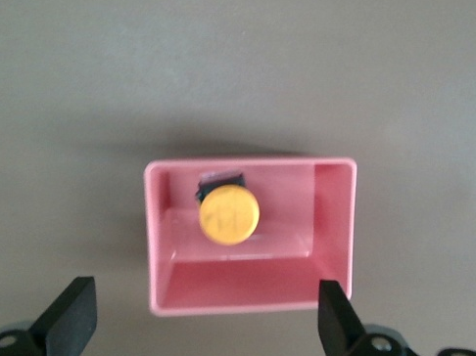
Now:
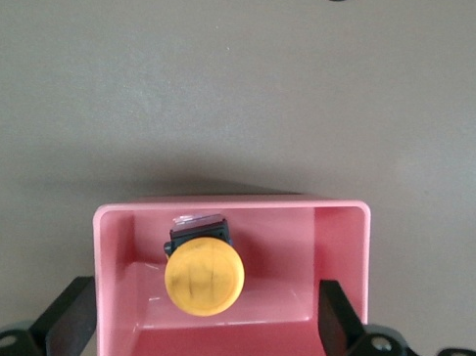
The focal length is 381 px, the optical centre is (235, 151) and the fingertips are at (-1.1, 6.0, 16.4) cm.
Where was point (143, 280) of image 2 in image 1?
[176, 223]
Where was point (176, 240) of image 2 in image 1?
[205, 189]
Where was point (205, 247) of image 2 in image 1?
[230, 193]
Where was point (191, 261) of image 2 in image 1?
[219, 203]
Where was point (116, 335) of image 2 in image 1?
[159, 265]
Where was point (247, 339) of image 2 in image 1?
[258, 268]
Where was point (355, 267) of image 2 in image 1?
[344, 213]
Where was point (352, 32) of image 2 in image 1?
[349, 17]
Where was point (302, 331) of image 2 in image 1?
[302, 263]
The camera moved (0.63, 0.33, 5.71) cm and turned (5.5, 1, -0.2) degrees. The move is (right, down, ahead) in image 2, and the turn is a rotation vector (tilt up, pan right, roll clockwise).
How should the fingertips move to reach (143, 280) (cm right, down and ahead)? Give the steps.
In image 1: (176, 223)
Lens distortion: small
With the camera's turn undone = (176, 223) rotated by (-5.5, -1, 0.2) degrees = (167, 262)
Disparity in x = 167 - 143 = 24 px
Pixels from centre = 167 - 235 = -68 px
Depth = (focal length · move right - pixels from centre · move ahead) / disparity = (381 · 0.63 - (-68) · 5.71) / 24 = (240.03 - (-388.28)) / 24 = 628.31 / 24 = 26.2 cm
Right of the camera = (x - centre x) · depth / focal length = (143 - 235) · 26.2 / 381 = -6.3 cm
Down from the camera = (y - centre y) · depth / focal length = (280 - 151) · 26.2 / 381 = 8.9 cm
From the fingertips = (right, down, depth) - fingertips = (-6.3, 8.9, 26.2) - (-1.1, 6.0, 16.4) = (-5.2, 2.9, 9.8) cm
Would closing now pinch that exact spot? no
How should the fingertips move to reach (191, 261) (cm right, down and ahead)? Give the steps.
In image 1: (219, 203)
Lens distortion: small
With the camera's turn undone = (219, 203) rotated by (-5.5, -1, 0.2) degrees = (212, 241)
Disparity in x = 212 - 191 = 21 px
Pixels from centre = 212 - 235 = -23 px
Depth = (focal length · move right - pixels from centre · move ahead) / disparity = (381 · 0.63 - (-23) · 5.71) / 21 = (240.03 - (-131.33)) / 21 = 371.36 / 21 = 17.7 cm
Right of the camera = (x - centre x) · depth / focal length = (191 - 235) · 17.7 / 381 = -2.0 cm
Down from the camera = (y - centre y) · depth / focal length = (261 - 151) · 17.7 / 381 = 5.1 cm
From the fingertips = (right, down, depth) - fingertips = (-2.0, 5.1, 17.7) - (-1.1, 6.0, 16.4) = (-0.9, -0.9, 1.3) cm
Would closing now pinch that exact spot? maybe
